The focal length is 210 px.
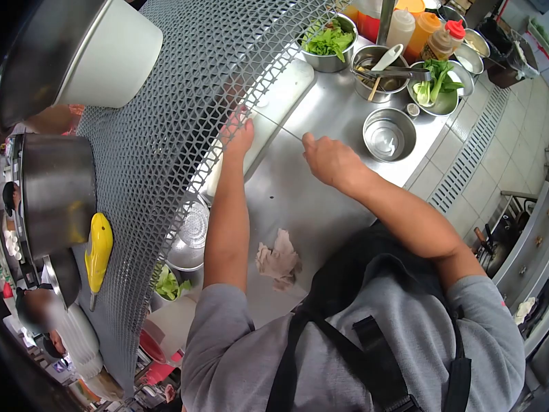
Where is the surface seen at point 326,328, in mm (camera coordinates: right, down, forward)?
(56, 142, 210)

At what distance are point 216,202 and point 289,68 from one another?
1.288 feet

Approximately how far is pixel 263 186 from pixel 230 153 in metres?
0.154

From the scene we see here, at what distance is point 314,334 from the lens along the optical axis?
0.202 metres

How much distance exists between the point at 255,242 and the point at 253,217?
0.236 ft

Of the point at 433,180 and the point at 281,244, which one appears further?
the point at 433,180

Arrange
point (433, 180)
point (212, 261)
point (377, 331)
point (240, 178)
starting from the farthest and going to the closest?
point (433, 180) → point (240, 178) → point (212, 261) → point (377, 331)

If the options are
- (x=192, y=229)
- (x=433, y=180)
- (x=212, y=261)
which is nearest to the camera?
(x=212, y=261)

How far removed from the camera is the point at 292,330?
22.2 cm

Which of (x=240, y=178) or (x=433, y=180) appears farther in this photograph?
(x=433, y=180)

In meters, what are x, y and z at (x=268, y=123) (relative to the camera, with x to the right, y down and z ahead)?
(-0.018, -0.212, 0.521)

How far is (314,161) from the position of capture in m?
0.331

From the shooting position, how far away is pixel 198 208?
0.596 meters

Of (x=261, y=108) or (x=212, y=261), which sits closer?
(x=212, y=261)

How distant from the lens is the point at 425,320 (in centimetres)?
15.8

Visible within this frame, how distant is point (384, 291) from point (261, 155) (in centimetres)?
44.8

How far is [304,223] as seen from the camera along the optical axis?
549 mm

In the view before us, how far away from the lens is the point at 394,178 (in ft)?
1.555

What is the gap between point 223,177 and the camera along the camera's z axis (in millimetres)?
438

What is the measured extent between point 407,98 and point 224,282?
599mm

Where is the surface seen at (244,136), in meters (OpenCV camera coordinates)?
(-0.071, -0.156, 0.459)

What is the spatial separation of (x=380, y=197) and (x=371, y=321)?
0.565 ft

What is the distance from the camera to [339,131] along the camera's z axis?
484 mm
